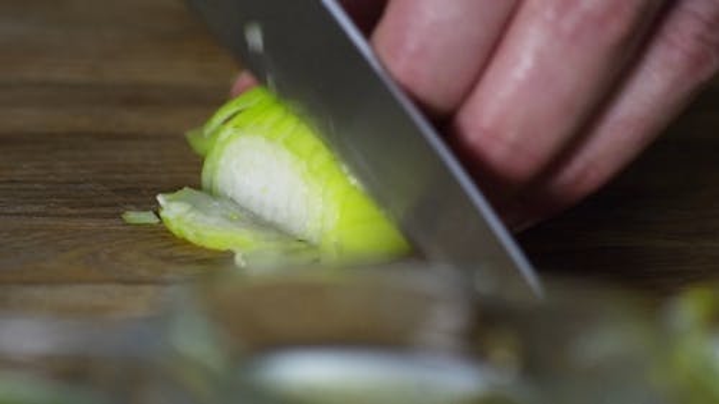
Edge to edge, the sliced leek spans 2.9 cm.
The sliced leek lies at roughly 48.9 cm from the camera.
